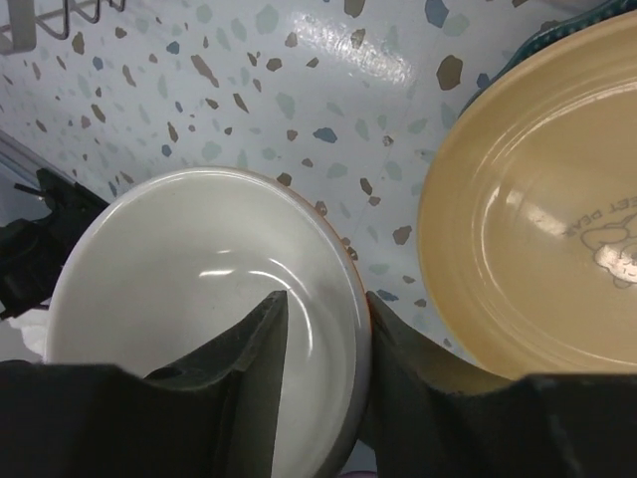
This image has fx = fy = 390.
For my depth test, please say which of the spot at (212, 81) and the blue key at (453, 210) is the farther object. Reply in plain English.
This photo doesn't show any blue key.
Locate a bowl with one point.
(199, 279)
